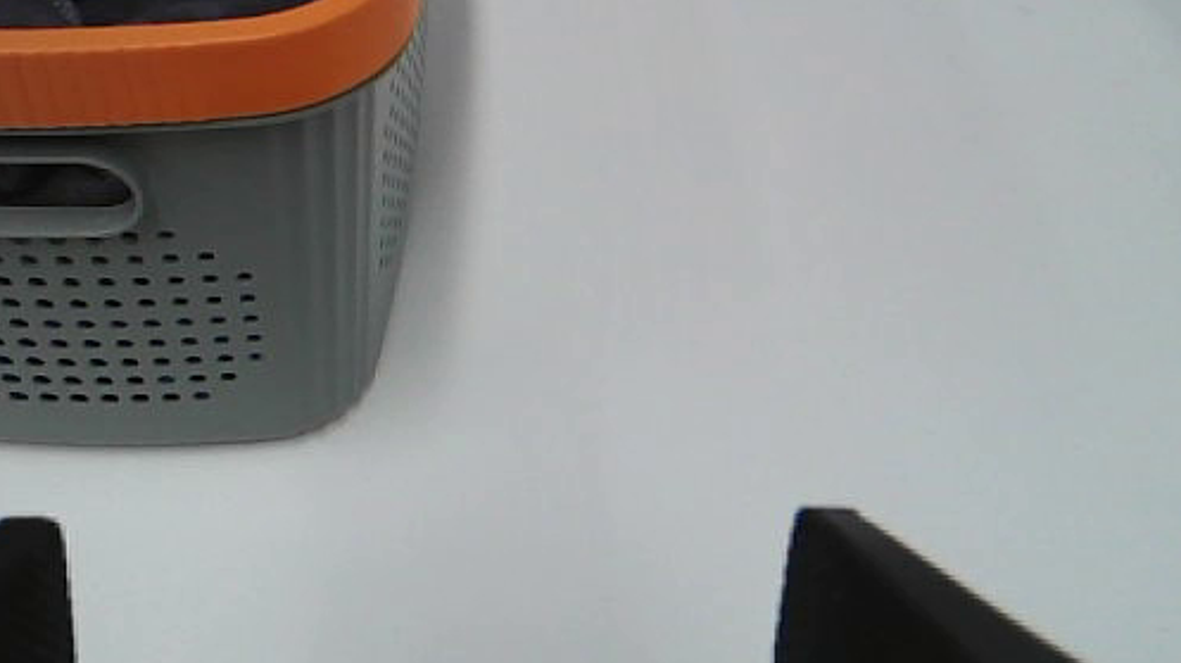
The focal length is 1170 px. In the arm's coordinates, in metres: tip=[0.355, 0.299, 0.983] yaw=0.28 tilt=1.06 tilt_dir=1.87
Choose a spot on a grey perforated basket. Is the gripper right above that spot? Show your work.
Grey perforated basket: pixel (215, 310)
Spot straight below the gripper: below the picture
Error right in the picture ≈ -0.066 m
Error up in the picture ≈ 0.177 m
Picture right, in the arm's axes = (cos(yaw), sin(yaw)) = (cos(0.28), sin(0.28)) = (0.961, 0.276)
Picture up, in the arm's axes = (-sin(yaw), cos(yaw)) = (-0.276, 0.961)
Move = error right × picture right + error up × picture up = -0.066 × (0.961, 0.276) + 0.177 × (-0.276, 0.961) = (-0.112, 0.152) m
Target = tip + move = (0.355, 0.299) + (-0.112, 0.152) = (0.243, 0.451) m
Length of the move = √((-0.112)² + 0.152²) = 0.189 m
Lined up (within 0.02 m)? 0.189 ≥ 0.02, so no
